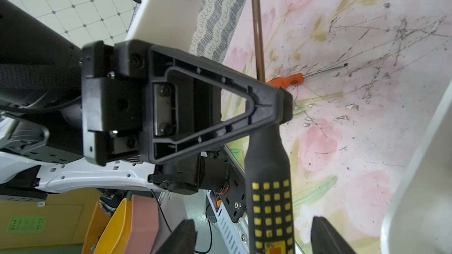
Input: What's the along-axis gap between the gripper tips and the screwdriver @ 269,197? Round it. Use a full sentence.
Output: For the fingertips to be even with the screwdriver @ 269,197, the arm must advance 1 cm.
Input: Sideways adjustment for the screwdriver @ 269,197? Round it. Use a full sentence.
Output: Taken left-right from the claw, the screwdriver @ 269,197 is located 1 cm to the right.
